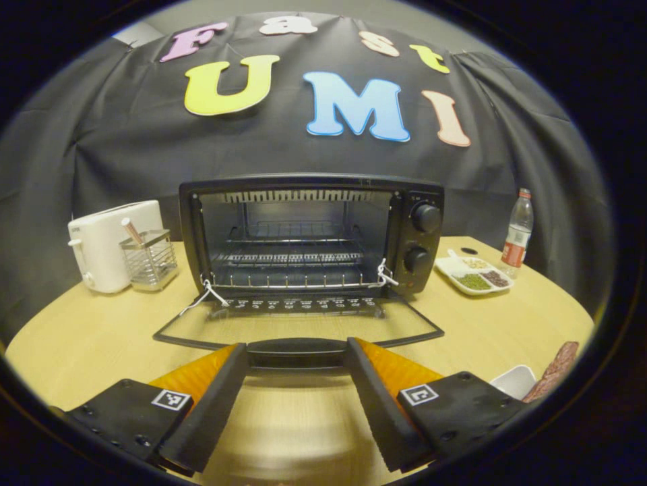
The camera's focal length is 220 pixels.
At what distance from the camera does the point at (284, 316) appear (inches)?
11.4
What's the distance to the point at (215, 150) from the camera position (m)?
0.545
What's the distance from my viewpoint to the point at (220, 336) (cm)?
23.4
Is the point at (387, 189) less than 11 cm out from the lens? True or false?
false
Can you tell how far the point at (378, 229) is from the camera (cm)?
32.8
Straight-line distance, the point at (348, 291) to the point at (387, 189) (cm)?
17.6
